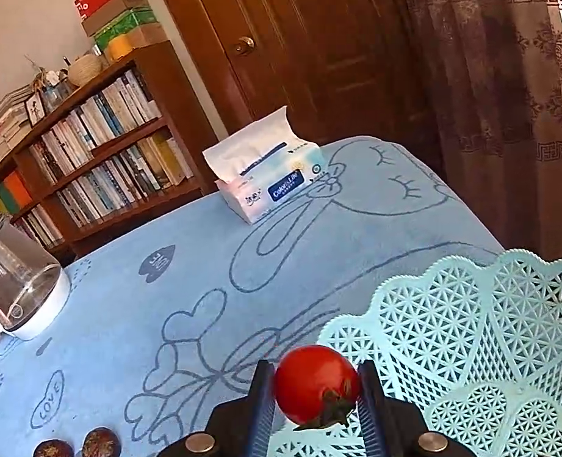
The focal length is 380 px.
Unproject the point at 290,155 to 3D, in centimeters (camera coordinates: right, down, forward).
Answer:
(1.1, -9.1, 46.4)

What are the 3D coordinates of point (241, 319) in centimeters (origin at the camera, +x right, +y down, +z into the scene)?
(-3.5, 7.9, 32.5)

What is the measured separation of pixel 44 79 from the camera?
47.71 inches

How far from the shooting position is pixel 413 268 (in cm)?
28.7

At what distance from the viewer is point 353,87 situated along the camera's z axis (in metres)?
1.253

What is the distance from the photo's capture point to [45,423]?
31.7cm

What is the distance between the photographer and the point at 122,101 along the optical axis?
1.238 metres

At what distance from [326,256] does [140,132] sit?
3.606 ft

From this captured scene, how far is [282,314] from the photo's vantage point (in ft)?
1.017

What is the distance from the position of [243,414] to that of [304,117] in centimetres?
135.0

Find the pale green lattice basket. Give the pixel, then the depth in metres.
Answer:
(561, 367), 0.159 metres

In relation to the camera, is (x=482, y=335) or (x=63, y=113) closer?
(x=482, y=335)

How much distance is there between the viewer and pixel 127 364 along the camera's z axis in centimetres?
34.2

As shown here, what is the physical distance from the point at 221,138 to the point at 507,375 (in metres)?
1.406

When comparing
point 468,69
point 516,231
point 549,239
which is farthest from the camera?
point 516,231

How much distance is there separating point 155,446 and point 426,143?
131.8 cm

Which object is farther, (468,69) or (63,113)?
(63,113)

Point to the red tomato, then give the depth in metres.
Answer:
[315,383], 0.107 metres

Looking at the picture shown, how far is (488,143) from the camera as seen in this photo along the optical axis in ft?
2.717
